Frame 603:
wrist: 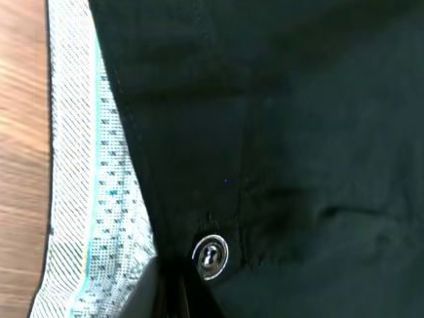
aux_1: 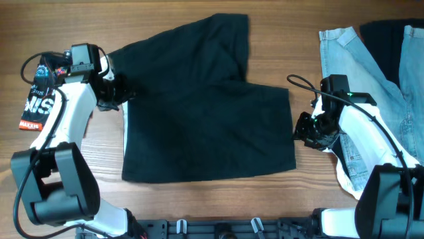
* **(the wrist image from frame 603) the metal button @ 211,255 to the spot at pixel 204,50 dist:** 4.4in
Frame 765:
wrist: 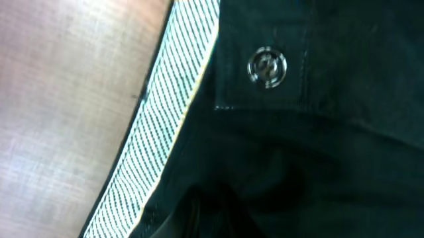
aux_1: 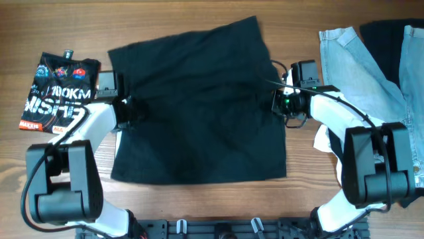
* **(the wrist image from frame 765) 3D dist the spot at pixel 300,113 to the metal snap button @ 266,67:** 1.0in
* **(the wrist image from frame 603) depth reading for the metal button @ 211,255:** 7.2in
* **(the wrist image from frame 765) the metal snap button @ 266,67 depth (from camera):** 3.5in
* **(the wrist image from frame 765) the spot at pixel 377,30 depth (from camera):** 3.8in
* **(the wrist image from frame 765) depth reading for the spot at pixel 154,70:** 3.5in
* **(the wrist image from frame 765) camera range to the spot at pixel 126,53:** 3.4in
